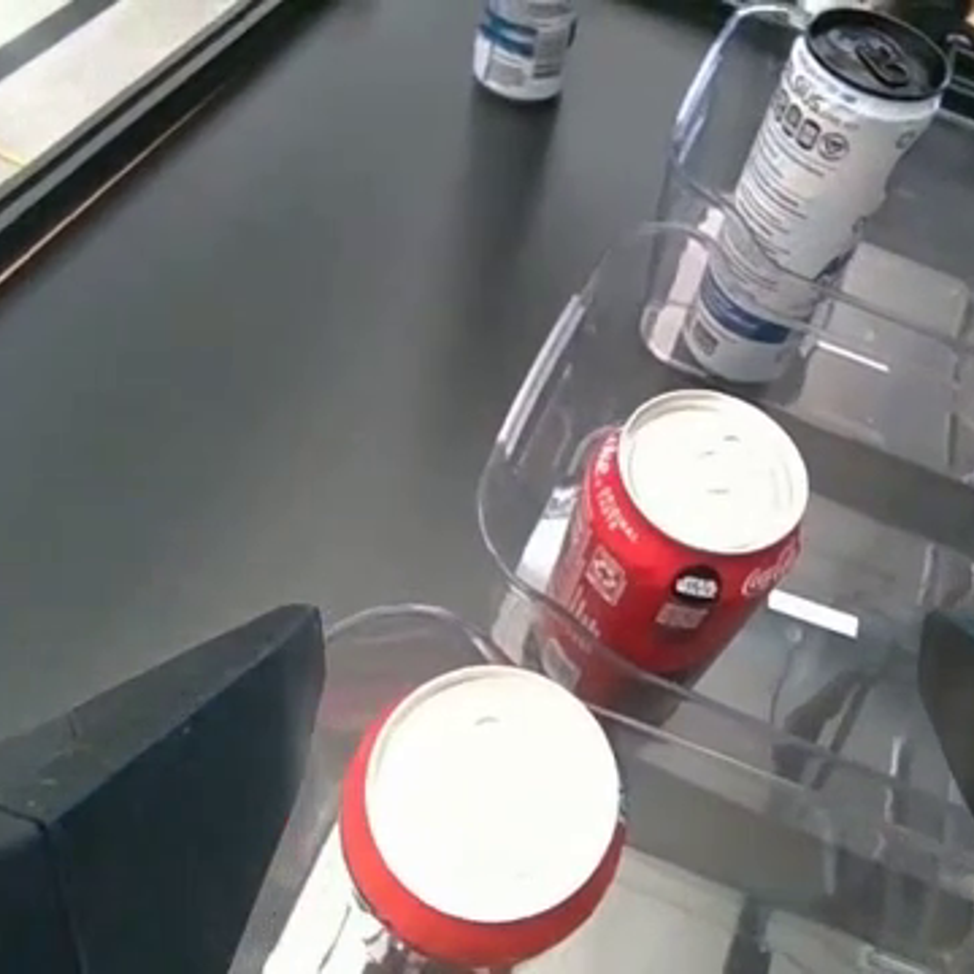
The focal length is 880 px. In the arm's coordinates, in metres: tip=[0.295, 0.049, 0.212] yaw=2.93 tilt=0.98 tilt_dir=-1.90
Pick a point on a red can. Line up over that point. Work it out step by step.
Red can: pixel (685, 531)
Spot straight below the gripper: (532, 837)
Offset right in the image ≈ 0.039 m
Offset up in the image ≈ 0.079 m
Image right, in the arm's axes = (cos(yaw), sin(yaw)) = (cos(2.93), sin(2.93)) = (-0.978, 0.210)
Image up, in the arm's axes = (-sin(yaw), cos(yaw)) = (-0.210, -0.978)
Move = offset right × image right + offset up × image up = 0.039 × (-0.978, 0.210) + 0.079 × (-0.210, -0.978) = (-0.055, -0.069) m
Goal = tip + move = (0.295, 0.049) + (-0.055, -0.069) = (0.240, -0.020) m
Length of the move = √((-0.055)² + (-0.069)²) = 0.088 m
Lined up before the move (within 0.02 m)? 0.088 ≥ 0.02, so no
